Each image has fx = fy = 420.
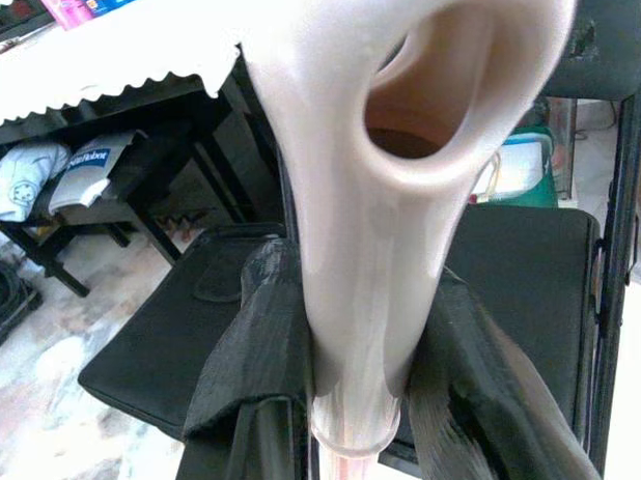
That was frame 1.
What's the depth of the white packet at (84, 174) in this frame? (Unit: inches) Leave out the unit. 39.0
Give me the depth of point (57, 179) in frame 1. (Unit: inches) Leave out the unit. 43.4
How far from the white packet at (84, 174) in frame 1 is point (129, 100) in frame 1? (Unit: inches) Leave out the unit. 11.0
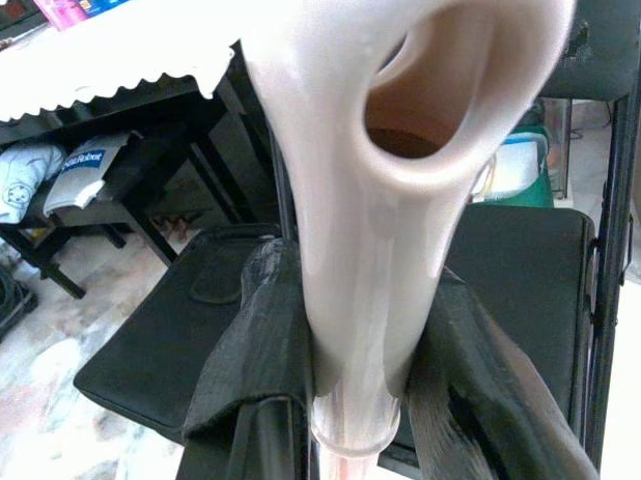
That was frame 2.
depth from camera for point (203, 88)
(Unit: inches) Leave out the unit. 27.1
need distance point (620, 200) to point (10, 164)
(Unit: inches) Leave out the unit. 50.9
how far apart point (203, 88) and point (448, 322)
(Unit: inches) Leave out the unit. 27.9
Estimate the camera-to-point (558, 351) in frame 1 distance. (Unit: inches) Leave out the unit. 16.7
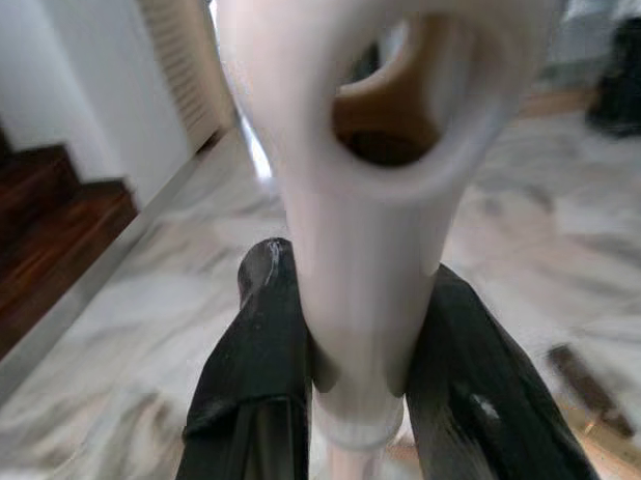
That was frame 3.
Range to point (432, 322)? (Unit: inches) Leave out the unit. 2.8
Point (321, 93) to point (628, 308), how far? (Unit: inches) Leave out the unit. 45.4
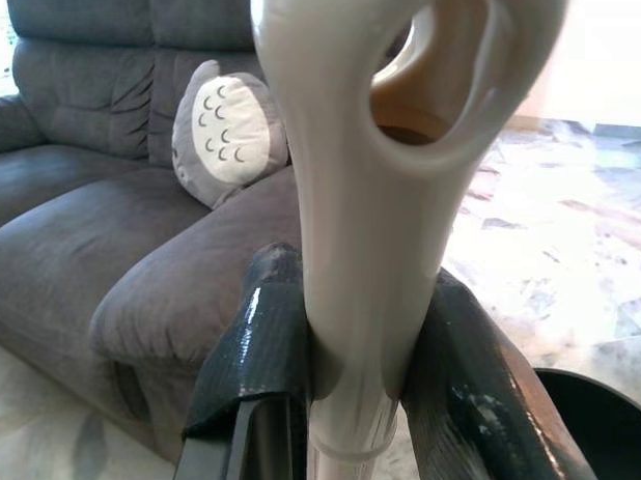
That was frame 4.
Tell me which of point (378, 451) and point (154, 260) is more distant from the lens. point (154, 260)
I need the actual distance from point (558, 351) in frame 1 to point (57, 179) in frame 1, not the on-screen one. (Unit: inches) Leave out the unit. 46.6
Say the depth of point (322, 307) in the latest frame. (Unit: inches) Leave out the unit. 2.6
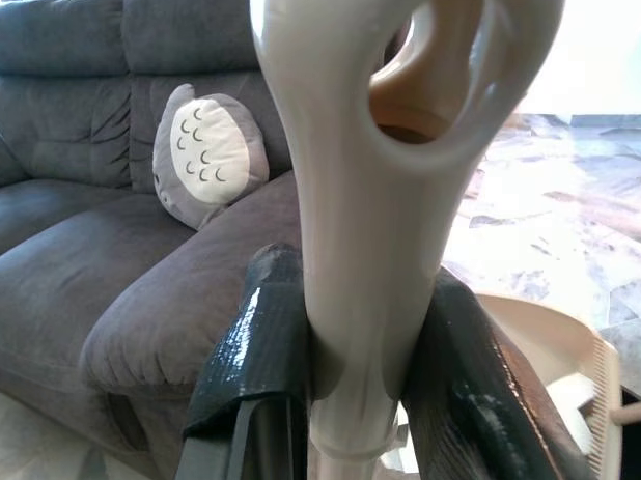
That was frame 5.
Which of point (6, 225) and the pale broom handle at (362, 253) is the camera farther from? point (6, 225)
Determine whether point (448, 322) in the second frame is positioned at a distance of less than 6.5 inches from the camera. Yep
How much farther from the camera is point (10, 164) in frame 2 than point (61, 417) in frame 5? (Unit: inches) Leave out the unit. 14.0
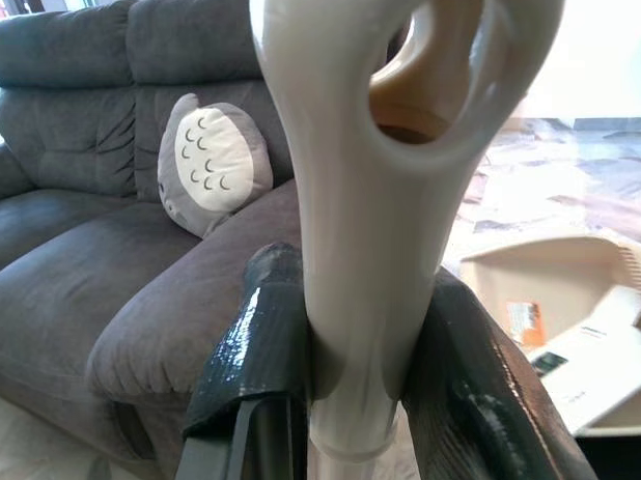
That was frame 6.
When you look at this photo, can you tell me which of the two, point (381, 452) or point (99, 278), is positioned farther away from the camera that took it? point (99, 278)
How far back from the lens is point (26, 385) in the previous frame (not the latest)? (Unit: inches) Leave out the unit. 29.3
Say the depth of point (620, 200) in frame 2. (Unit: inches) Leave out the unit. 16.0
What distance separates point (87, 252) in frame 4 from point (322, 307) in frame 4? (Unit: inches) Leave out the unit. 32.8
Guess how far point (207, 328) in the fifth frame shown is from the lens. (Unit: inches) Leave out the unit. 19.2
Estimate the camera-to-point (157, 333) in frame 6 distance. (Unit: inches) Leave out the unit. 19.8
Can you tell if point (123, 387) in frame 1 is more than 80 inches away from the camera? Nope
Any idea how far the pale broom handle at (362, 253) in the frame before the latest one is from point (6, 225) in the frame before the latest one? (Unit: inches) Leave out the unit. 48.7
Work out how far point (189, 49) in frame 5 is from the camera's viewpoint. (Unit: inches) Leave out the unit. 39.1
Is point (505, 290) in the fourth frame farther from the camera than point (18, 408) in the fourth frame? Yep
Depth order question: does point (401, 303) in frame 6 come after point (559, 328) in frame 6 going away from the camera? Nope
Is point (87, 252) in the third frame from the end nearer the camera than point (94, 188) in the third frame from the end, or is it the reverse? point (87, 252) in the third frame from the end
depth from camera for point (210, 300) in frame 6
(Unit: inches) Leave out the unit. 21.0
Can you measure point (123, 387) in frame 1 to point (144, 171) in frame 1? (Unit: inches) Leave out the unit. 18.8
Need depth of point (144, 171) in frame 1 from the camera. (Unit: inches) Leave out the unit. 38.7
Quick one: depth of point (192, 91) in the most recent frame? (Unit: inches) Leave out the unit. 41.5
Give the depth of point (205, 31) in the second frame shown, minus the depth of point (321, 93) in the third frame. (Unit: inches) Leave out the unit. 24.4
